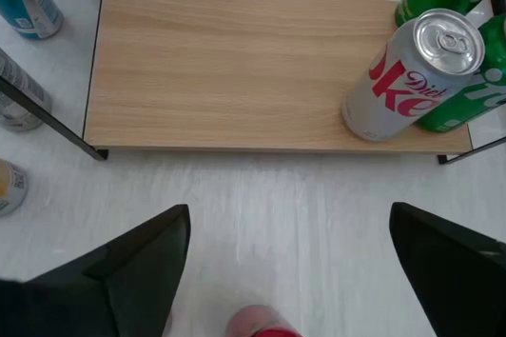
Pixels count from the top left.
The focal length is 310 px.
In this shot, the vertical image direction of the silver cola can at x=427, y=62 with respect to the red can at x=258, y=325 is up.
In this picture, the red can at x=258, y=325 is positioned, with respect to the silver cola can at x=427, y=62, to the left.
